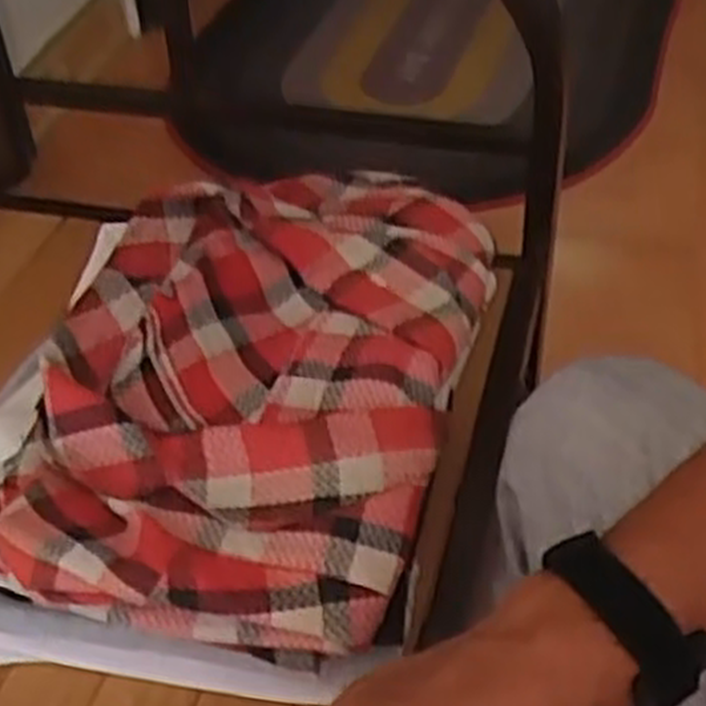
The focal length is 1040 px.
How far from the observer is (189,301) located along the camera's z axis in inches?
23.16

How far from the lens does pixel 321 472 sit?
19.83 inches

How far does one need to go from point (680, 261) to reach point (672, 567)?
1064 millimetres

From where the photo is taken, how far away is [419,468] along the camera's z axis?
1.677 ft

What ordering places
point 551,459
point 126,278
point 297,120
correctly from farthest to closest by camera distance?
point 297,120 > point 126,278 > point 551,459

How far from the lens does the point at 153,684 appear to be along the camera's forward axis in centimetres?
51.5

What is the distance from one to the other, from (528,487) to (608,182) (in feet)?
3.578

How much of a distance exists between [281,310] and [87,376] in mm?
121

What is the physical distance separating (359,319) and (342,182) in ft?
0.510

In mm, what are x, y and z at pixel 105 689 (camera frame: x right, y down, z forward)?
(-121, 165, 515)

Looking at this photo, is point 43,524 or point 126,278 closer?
point 43,524

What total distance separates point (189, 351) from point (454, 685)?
25.1 centimetres

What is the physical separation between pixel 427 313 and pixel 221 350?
0.379 feet

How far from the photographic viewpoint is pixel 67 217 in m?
0.809

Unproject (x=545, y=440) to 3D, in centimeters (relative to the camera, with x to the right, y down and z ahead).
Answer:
(10.0, 4.6, 53.9)

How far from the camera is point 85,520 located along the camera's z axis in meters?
0.499

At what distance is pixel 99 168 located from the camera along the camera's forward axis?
1.574 meters

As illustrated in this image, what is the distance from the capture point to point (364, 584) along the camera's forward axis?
0.471 metres

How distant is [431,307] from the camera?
1.930 feet

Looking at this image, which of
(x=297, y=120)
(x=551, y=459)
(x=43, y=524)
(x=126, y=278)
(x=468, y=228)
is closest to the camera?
(x=43, y=524)

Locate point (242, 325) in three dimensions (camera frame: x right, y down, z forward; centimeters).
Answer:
(-6.3, -1.6, 59.6)

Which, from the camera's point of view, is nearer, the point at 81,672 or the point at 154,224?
the point at 81,672

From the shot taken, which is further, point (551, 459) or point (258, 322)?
point (258, 322)
